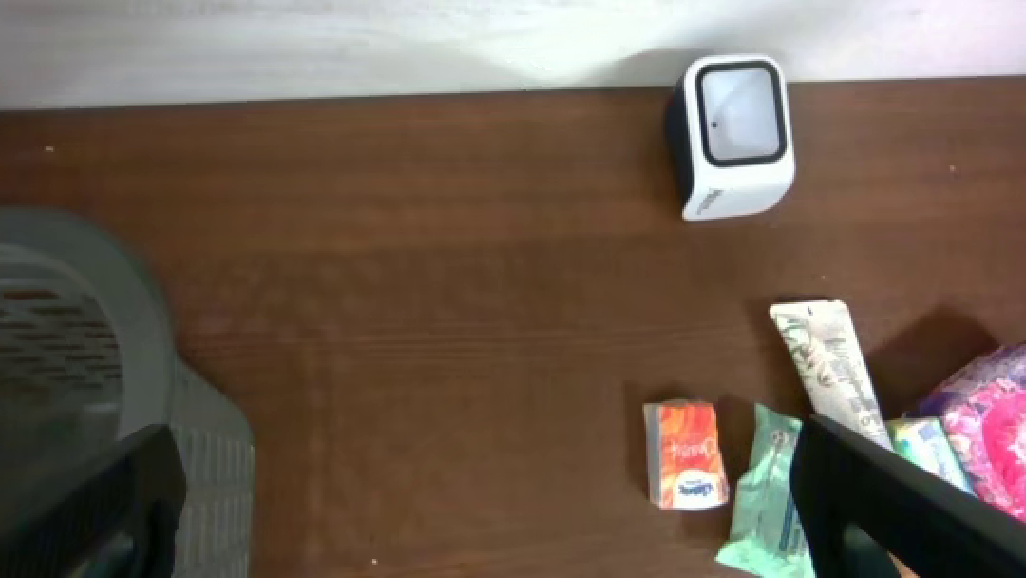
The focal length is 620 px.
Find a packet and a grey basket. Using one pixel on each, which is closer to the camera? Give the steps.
Packet: pixel (686, 474), depth ≈ 46.0 cm
Grey basket: pixel (31, 366), depth ≈ 37.8 cm
Comparison: 37.8 < 46.0
Answer: grey basket
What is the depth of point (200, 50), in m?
0.510
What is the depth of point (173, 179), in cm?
55.0
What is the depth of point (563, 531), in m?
0.467
